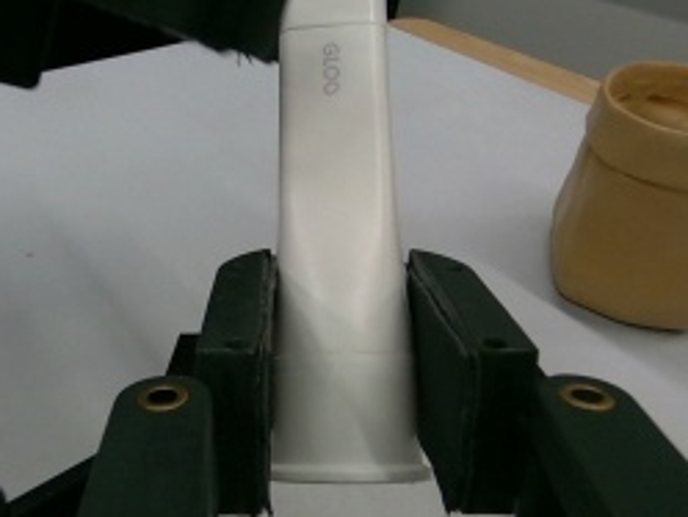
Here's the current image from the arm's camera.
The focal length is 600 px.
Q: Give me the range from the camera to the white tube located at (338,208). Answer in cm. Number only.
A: 8.7
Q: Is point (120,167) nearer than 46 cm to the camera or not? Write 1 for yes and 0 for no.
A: 1
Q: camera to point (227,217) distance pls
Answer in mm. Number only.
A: 284
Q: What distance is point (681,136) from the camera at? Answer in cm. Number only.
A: 20.2
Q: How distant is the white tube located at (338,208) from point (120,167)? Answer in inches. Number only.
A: 10.2
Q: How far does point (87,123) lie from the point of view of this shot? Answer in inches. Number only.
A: 13.9
